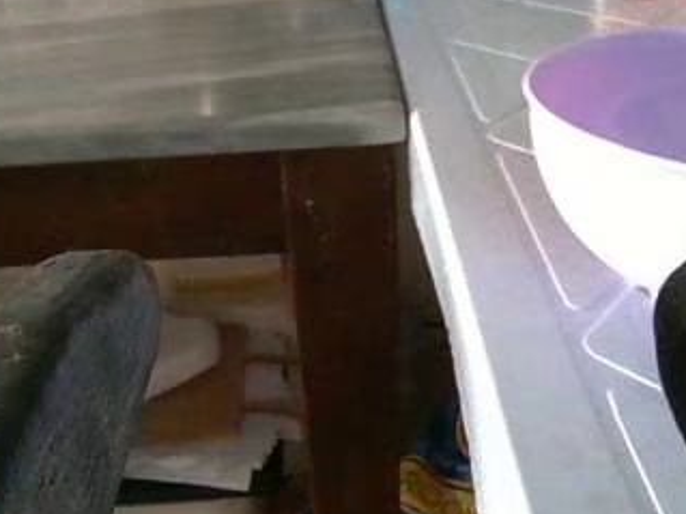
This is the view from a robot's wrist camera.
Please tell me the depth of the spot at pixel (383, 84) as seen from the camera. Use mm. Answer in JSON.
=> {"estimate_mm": 456}
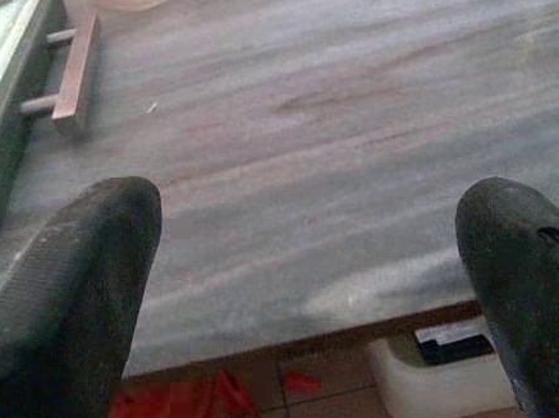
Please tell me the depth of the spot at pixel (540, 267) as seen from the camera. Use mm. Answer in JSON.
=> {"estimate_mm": 73}
